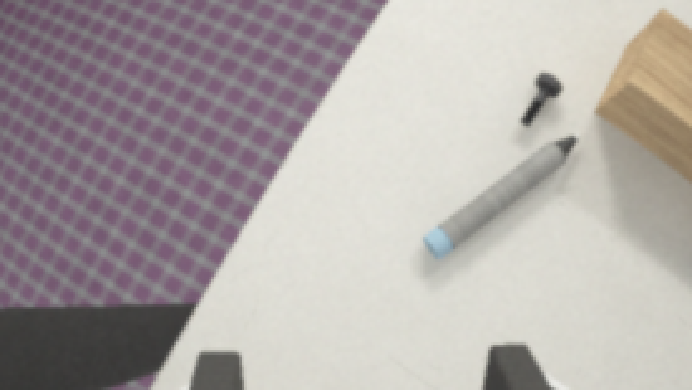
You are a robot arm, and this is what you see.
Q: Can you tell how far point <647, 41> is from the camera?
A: About 0.237 m.
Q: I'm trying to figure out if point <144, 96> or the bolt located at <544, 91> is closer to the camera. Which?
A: The bolt located at <544, 91>.
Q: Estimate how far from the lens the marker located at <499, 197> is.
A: About 0.260 m.
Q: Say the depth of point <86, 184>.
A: About 1.221 m.
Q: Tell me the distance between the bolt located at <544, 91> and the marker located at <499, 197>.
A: About 0.061 m.
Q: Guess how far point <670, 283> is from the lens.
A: About 0.262 m.
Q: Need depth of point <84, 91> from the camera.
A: About 1.265 m.
